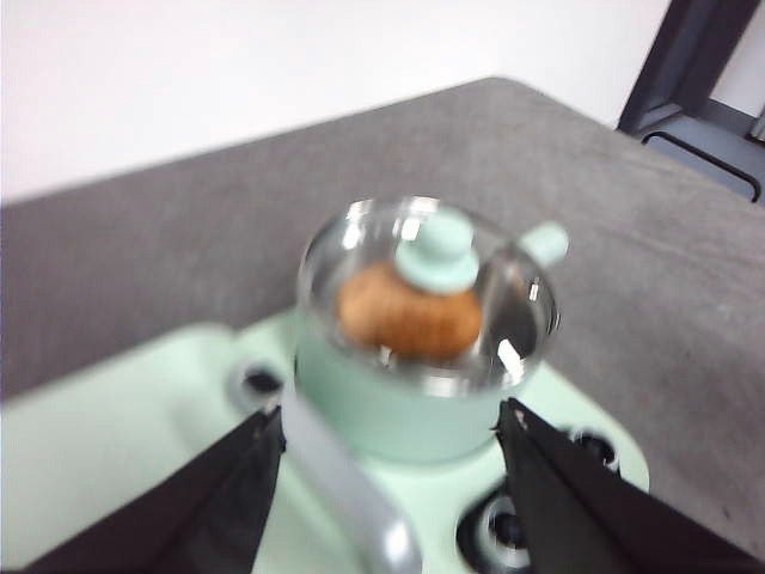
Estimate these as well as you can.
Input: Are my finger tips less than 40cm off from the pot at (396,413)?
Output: yes
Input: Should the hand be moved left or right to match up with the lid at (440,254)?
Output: right
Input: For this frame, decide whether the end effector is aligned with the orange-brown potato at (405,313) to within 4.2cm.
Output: no
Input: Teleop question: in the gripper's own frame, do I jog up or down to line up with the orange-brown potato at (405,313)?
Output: down
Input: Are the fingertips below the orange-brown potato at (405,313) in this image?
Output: yes
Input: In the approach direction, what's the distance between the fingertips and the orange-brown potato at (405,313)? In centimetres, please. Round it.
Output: approx. 19cm
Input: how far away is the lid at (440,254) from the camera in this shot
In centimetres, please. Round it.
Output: approx. 30cm
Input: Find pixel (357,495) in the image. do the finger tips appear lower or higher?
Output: higher
